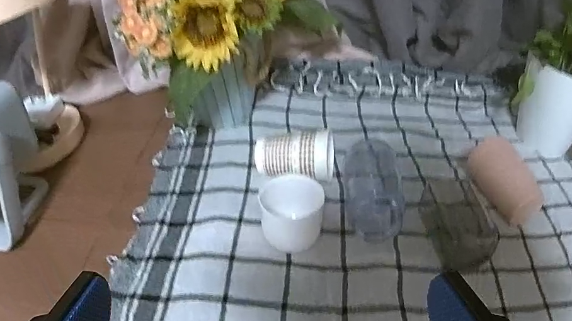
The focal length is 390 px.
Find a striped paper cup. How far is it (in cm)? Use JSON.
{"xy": [293, 152], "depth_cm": 47.0}
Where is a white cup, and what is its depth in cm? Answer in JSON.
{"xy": [291, 211], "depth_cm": 40.2}
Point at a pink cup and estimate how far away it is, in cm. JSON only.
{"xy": [503, 180], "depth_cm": 41.7}
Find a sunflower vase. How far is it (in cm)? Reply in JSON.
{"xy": [220, 106], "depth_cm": 57.9}
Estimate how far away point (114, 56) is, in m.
0.72
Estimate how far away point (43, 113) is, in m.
0.58
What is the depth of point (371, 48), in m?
0.69
